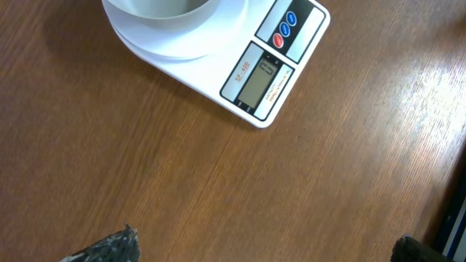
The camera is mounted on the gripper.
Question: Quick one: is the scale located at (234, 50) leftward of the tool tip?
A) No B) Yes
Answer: B) Yes

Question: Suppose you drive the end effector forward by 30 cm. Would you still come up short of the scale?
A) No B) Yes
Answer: A) No

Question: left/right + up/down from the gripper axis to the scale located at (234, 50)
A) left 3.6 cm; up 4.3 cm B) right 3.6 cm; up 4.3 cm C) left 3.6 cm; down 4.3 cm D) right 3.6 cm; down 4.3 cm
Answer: A) left 3.6 cm; up 4.3 cm

